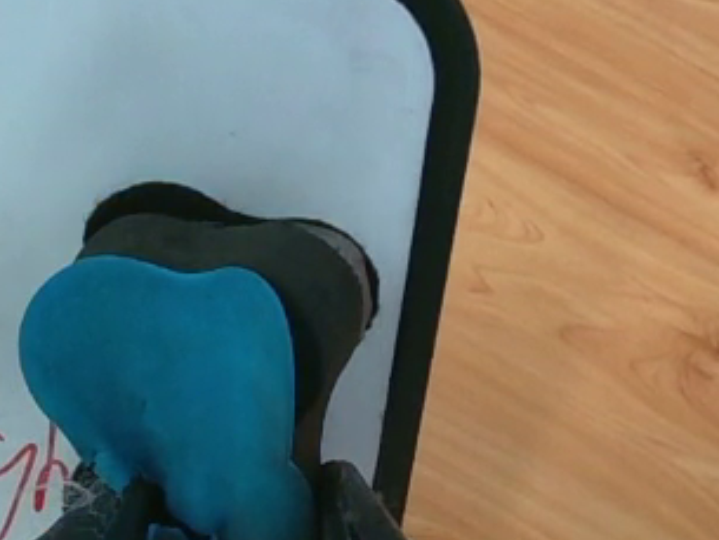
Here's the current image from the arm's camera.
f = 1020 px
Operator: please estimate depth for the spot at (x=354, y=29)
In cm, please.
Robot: 12.9 centimeters.
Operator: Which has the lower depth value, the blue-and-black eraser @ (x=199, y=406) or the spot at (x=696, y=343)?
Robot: The blue-and-black eraser @ (x=199, y=406).
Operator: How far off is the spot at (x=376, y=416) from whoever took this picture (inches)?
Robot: 6.3 inches.
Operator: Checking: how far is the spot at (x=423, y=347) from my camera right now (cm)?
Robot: 15.5 centimeters.
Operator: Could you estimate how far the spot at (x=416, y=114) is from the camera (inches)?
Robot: 5.3 inches.
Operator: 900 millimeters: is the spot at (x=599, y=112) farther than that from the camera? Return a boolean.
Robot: False
